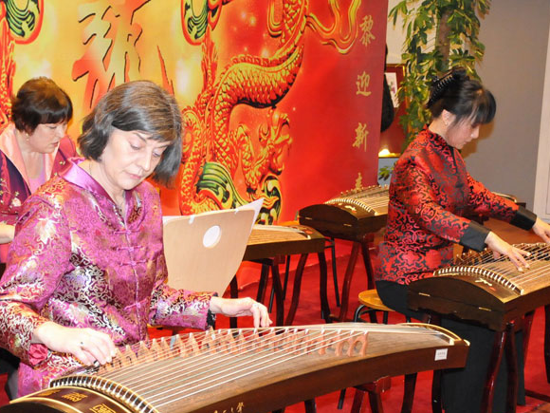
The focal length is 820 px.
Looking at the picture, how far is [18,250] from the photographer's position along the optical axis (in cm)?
168

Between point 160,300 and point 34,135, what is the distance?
1.20 meters

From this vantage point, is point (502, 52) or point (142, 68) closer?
point (142, 68)

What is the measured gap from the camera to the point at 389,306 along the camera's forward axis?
3.02 metres

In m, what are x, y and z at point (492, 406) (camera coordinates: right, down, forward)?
(0.77, 0.71, 2.92)

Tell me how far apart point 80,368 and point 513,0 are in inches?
300

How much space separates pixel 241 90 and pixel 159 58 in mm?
740

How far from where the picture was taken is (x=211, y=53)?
4.53 metres

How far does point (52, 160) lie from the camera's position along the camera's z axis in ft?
10.3

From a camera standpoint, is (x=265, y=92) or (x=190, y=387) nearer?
(x=190, y=387)

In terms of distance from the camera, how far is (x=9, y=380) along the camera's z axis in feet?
9.52

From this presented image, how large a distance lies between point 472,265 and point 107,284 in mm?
1550

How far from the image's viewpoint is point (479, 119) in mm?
2987

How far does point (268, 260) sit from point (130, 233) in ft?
5.50

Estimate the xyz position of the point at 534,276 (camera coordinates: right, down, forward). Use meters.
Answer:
(0.87, 0.24, 2.77)

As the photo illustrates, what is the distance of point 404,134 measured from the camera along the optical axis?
696 centimetres

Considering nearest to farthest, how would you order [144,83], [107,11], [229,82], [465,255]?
[144,83] → [465,255] → [107,11] → [229,82]

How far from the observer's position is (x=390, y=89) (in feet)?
22.4

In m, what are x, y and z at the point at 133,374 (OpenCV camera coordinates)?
(-0.27, 0.32, 1.55)

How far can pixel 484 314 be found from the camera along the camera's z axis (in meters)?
2.58

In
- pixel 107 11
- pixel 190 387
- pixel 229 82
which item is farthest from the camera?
pixel 229 82

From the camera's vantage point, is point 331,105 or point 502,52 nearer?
point 331,105

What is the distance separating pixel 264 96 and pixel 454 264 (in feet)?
7.43
